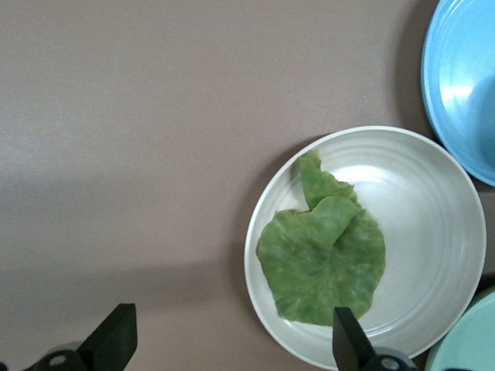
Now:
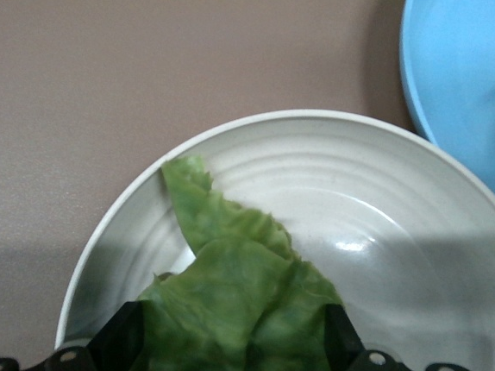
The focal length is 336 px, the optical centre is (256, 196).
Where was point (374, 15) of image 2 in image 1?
[404, 35]
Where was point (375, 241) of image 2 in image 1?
[400, 191]
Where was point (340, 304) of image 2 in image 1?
[379, 232]
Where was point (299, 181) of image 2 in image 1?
[357, 160]
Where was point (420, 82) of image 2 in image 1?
[433, 87]
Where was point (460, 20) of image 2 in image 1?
[463, 34]
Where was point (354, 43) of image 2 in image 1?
[390, 59]
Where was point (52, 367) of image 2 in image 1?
on the gripper
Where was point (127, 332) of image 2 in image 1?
on the gripper
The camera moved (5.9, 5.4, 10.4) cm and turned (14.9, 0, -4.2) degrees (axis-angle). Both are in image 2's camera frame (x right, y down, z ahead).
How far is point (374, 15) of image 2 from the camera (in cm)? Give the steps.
Same point in image 1: (404, 35)
Lens distortion: small
With the camera's turn undone = (404, 35) rotated by (-14.9, 0, 4.2) degrees = (400, 142)
Shift in y = 142 − 15 = 127 px
Pixels from centre = 142 − 196 = -54 px
Depth = (focal length × move down − pixels from centre × move ahead) ÷ shift = (336 × 5.4 − (-54) × 10.4) ÷ 127 = (1814.4 − (-561.6)) ÷ 127 = 2376 ÷ 127 = 18.7 cm
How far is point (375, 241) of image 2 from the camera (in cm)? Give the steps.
Same point in image 1: (400, 191)
Lens distortion: small
With the camera's turn undone = (400, 191) rotated by (-14.9, 0, 4.2) degrees = (402, 291)
Shift in y = 291 − 241 = 50 px
Pixels from centre = 291 − 196 = 95 px
Depth = (focal length × move down − pixels from centre × move ahead) ÷ shift = (336 × 5.4 − 95 × 10.4) ÷ 50 = (1814.4 − 988) ÷ 50 = 826.4 ÷ 50 = 16.5 cm
